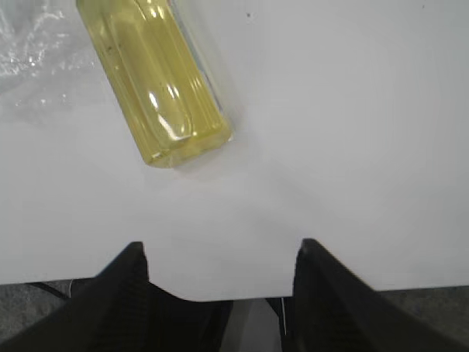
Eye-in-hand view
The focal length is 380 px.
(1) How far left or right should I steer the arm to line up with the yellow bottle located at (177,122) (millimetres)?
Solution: Looks like 24 millimetres left.
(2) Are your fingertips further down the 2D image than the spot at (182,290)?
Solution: No.
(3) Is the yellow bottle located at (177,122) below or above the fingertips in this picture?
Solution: In the picture, the yellow bottle located at (177,122) is above the fingertips.
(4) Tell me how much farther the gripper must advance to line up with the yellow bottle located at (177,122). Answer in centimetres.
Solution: Roughly 13 centimetres.
